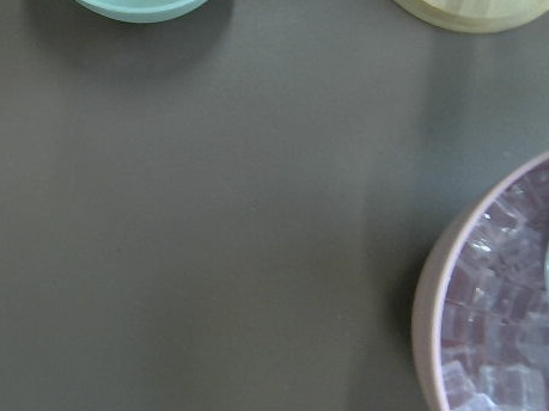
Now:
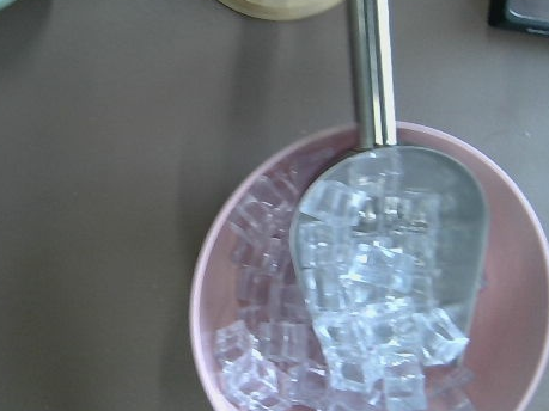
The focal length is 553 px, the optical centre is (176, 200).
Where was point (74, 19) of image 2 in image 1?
[256, 29]
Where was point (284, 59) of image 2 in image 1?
[481, 73]
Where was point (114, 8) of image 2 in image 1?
[297, 18]
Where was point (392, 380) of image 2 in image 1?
out of view
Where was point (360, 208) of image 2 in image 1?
out of view
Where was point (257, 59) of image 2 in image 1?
[452, 73]
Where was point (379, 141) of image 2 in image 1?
out of view
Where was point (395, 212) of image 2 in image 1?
out of view
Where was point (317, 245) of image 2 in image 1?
out of view
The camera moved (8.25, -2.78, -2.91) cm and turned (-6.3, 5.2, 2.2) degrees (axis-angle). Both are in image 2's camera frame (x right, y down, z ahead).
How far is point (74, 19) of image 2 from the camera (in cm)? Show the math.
Match in image 1: (256, 29)
Lens distortion: small
Without the rotation = (256, 29) rotated by (6.3, -5.2, -2.2) degrees = (199, -41)
Parallax in x = 199 − 74 = 125 px
Pixels from centre = 199 − 176 = 23 px
Depth = (focal length × move right − pixels from centre × move ahead) ÷ parallax = (553 × 8.25 − 23 × (-2.91)) ÷ 125 = (4562.25 − (-66.93)) ÷ 125 = 4629.18 ÷ 125 = 37.0 cm
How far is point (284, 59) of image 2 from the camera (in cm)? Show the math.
Match in image 1: (481, 73)
Lens distortion: small
Without the rotation = (481, 73) rotated by (6.3, -5.2, -2.2) degrees = (421, 4)
Parallax in x = 421 − 284 = 137 px
Pixels from centre = 421 − 176 = 245 px
Depth = (focal length × move right − pixels from centre × move ahead) ÷ parallax = (553 × 8.25 − 245 × (-2.91)) ÷ 137 = (4562.25 − (-712.95)) ÷ 137 = 5275.2 ÷ 137 = 38.5 cm
